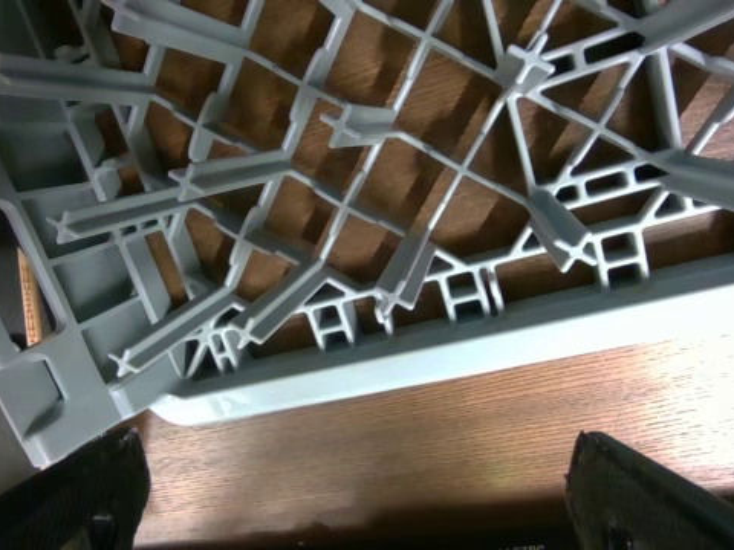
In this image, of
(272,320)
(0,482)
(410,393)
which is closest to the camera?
(272,320)

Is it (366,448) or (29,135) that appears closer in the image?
(29,135)

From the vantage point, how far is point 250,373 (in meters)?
0.258

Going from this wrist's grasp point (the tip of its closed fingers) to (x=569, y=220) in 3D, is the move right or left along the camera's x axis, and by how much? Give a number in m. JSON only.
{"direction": "right", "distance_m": 0.063}

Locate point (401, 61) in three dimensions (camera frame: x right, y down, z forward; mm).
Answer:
(15, -93, 217)

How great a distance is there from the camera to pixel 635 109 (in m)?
0.203

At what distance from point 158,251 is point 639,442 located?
272 mm

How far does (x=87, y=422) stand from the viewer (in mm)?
216

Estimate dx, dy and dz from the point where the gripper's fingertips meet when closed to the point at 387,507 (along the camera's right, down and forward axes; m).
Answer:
(0.014, 0.105, 0.202)

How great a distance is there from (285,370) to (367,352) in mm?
45

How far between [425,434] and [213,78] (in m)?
0.216

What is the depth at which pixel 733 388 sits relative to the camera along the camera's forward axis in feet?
0.776

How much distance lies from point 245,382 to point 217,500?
126mm

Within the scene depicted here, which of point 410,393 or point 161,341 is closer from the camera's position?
point 161,341

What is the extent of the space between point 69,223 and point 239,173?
60 millimetres

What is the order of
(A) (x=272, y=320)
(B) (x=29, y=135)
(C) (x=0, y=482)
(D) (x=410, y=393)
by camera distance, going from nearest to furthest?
(A) (x=272, y=320)
(B) (x=29, y=135)
(D) (x=410, y=393)
(C) (x=0, y=482)

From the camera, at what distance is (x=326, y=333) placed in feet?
0.805

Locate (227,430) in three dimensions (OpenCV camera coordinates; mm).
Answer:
(-87, 96, 306)

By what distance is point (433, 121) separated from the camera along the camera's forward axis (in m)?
0.223

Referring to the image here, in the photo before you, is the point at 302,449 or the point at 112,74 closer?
the point at 112,74

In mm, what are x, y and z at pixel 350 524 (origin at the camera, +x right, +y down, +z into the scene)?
(-10, 155, 307)

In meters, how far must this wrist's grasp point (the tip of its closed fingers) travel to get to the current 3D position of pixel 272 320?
0.090

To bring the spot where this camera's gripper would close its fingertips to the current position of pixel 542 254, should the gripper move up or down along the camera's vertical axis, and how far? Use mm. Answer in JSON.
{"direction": "up", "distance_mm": 44}

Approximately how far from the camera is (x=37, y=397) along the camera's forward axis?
20.3 centimetres

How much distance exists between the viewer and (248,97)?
0.236 metres

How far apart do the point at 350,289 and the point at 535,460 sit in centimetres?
13.8

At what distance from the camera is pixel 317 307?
0.786 feet
